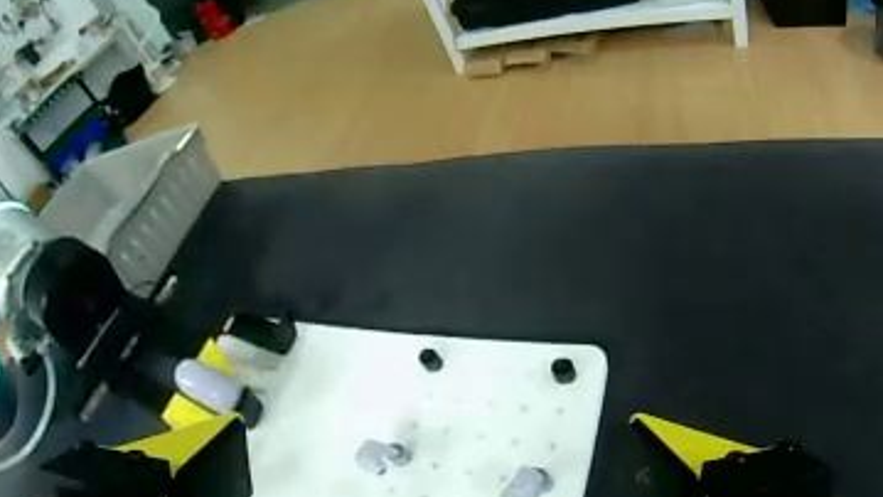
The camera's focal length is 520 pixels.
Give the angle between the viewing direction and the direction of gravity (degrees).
47

